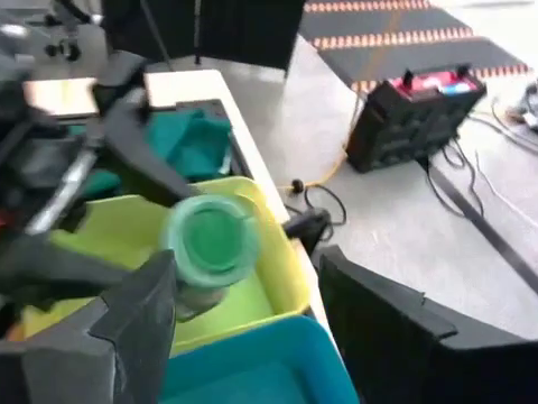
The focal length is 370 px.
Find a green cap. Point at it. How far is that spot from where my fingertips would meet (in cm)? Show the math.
Where the fingertips would meet: pixel (253, 266), depth ≈ 10.9 cm
Green cap: pixel (210, 240), depth ≈ 17.2 cm
Forward = object depth - fingertip depth = 17.2 - 10.9 = 6.3 cm
Right of the fingertips ≈ -1.4 cm
Down from the fingertips ≈ -0.2 cm
Total distance = √(forward² + right² + down²) = √(6.3² + (-1.4)² + (-0.2)²) = 6.5 cm
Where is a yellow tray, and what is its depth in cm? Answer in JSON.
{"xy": [117, 240], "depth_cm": 31.9}
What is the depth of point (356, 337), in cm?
8.4
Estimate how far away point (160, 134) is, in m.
0.337
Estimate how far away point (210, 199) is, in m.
0.173
